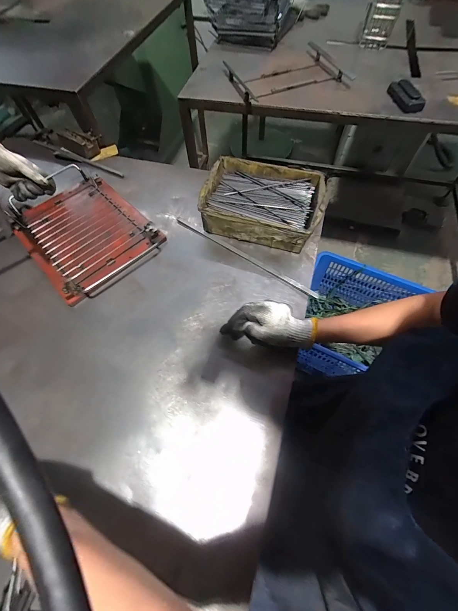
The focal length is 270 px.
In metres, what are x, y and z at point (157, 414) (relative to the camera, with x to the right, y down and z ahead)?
(-0.119, 0.179, 0.446)

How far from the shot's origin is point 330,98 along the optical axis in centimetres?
68.7

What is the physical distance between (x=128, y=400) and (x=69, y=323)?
7.43 inches

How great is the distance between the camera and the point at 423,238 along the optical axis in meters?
1.378

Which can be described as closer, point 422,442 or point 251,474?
point 422,442

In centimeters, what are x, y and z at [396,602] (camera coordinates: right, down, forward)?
(11.4, 20.3, 19.2)

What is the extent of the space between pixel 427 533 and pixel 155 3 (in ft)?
5.252

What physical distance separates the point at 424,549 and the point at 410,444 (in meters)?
0.081

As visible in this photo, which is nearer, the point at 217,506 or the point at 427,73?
the point at 217,506

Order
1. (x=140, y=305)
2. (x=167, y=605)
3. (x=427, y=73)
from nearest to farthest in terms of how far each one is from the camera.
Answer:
1. (x=167, y=605)
2. (x=140, y=305)
3. (x=427, y=73)

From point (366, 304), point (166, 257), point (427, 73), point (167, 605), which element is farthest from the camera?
point (366, 304)

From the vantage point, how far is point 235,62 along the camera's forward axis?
0.885 metres

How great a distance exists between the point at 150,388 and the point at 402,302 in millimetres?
435

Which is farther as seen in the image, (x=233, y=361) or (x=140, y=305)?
(x=140, y=305)

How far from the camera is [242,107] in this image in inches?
27.23

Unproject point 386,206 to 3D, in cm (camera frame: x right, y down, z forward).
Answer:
(84.1, -53.1, 143.9)

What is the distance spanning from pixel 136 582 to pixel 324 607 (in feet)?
1.083

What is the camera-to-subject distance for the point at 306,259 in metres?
0.570

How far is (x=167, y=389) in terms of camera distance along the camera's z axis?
1.517 ft

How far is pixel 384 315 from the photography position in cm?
43.0

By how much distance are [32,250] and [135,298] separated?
27.2 cm

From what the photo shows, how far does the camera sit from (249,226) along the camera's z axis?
1.782 feet

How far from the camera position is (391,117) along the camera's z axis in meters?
0.628
